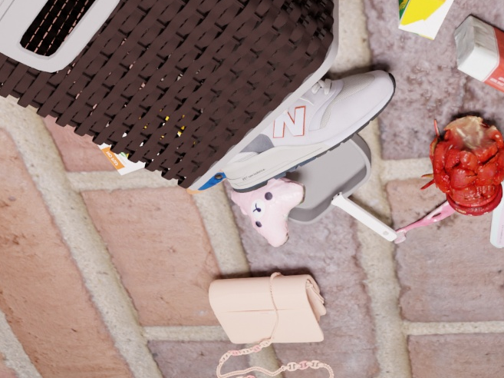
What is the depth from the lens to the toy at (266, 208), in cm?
91.1
